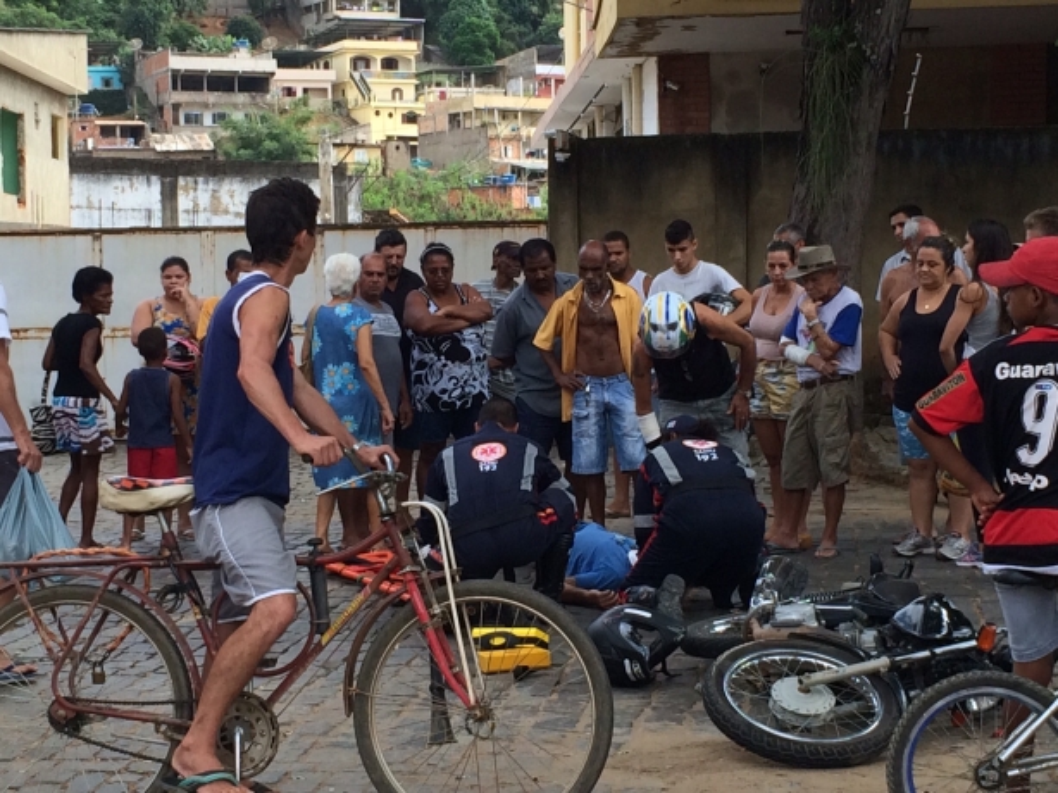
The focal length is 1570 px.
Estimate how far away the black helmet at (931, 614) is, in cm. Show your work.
Edges: (890, 624), (965, 616)
Real size ≈ 27.6 cm
Apparent size = sqrt((965 - 890)^2 + (624 - 616)^2) = 75 px
Distance from the camera = focal length * real size / apparent size = 1570 * 27.6 / 75 = 577.8 cm
